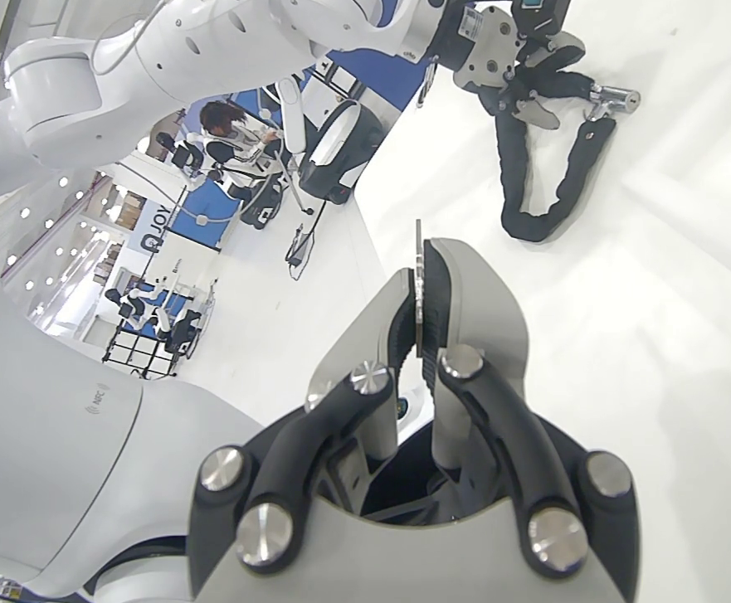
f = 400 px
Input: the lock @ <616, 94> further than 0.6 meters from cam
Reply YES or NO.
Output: NO.
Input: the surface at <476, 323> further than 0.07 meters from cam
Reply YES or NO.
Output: YES.
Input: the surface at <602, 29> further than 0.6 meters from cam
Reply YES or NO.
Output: NO.
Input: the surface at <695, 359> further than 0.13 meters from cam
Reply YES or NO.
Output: YES.
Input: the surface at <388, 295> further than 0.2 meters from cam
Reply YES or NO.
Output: NO.
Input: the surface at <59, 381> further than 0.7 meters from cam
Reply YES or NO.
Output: NO.
